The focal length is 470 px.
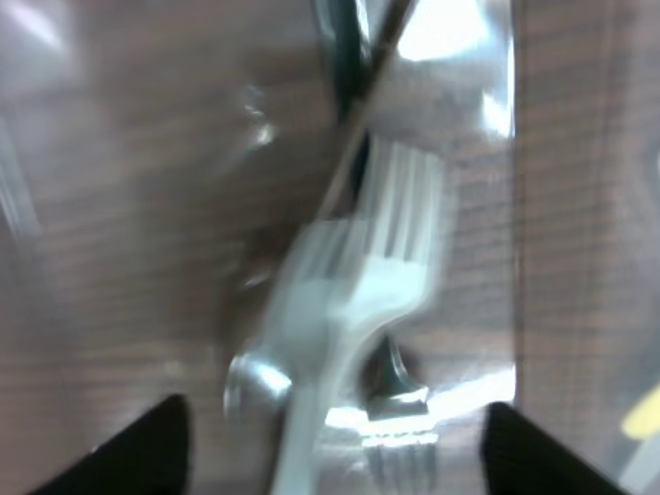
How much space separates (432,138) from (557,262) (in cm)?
6.1

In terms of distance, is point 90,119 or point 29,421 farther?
point 29,421

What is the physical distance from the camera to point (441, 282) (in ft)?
0.53

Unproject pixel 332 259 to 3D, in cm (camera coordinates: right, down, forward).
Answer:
(0.1, 0.3, 13.2)

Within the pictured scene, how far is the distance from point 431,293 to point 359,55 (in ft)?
0.27

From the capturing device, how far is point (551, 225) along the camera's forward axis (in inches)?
6.05

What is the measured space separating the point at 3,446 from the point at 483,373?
0.19 meters

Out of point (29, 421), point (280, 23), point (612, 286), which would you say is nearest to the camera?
point (280, 23)

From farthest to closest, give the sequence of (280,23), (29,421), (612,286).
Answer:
(29,421), (612,286), (280,23)

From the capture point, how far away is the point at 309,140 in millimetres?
147

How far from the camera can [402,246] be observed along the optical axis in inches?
5.28

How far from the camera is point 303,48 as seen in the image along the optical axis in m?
0.14

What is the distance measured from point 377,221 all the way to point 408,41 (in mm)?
53

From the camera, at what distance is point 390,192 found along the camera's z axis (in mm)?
143

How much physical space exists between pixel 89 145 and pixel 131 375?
84 mm

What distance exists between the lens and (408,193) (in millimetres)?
145

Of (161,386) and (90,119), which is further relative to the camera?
(161,386)

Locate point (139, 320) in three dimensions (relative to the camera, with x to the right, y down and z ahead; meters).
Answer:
(-0.067, 0.026, 0.168)

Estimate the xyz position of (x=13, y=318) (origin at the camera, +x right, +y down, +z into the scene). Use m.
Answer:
(-0.113, 0.026, 0.170)

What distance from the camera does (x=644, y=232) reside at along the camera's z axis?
0.15 m

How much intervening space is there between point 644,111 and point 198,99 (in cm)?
13.6

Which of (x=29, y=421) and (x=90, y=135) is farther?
(x=29, y=421)

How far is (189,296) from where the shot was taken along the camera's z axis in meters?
0.17
